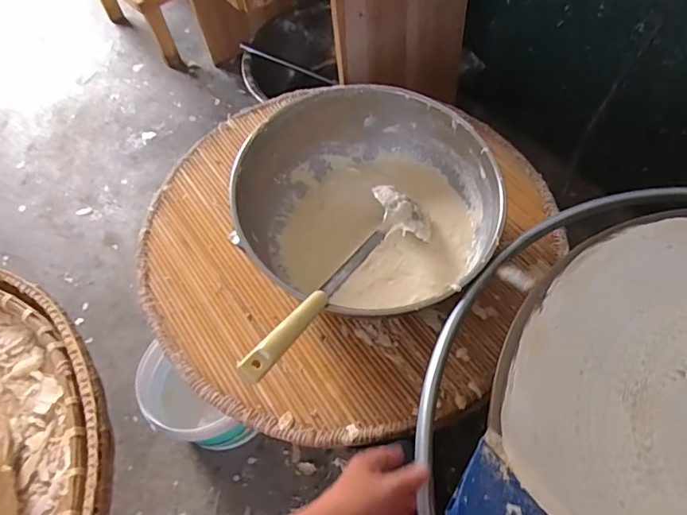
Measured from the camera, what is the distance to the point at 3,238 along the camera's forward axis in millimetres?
1441

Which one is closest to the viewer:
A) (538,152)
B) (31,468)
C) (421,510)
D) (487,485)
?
(487,485)

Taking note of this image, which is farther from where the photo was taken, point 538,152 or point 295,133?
point 538,152

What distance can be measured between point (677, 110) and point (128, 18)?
1.673m

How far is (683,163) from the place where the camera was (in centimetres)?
107.2

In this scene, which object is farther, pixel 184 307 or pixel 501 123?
pixel 501 123

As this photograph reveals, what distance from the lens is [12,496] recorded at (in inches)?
25.98

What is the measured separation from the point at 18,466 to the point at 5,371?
0.149m

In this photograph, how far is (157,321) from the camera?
2.409 ft

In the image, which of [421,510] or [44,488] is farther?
[44,488]

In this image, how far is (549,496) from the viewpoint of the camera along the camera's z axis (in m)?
0.436

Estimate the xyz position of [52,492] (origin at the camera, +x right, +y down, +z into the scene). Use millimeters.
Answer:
(-359, 292, 663)

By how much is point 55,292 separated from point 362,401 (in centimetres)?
100.6

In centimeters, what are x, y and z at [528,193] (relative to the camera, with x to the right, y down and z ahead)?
(29.5, -10.2, 79.2)

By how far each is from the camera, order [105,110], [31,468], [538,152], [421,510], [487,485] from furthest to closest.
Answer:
[105,110] > [538,152] > [31,468] > [421,510] > [487,485]

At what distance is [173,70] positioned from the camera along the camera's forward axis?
1.682m

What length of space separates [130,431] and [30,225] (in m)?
0.674

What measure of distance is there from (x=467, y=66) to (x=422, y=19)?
0.371 metres

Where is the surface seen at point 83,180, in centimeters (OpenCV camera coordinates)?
(-71.1, -21.3, 145.9)

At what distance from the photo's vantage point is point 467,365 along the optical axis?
651 millimetres

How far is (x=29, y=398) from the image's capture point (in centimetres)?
74.3

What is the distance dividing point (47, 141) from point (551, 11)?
1395mm

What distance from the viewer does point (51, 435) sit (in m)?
0.707
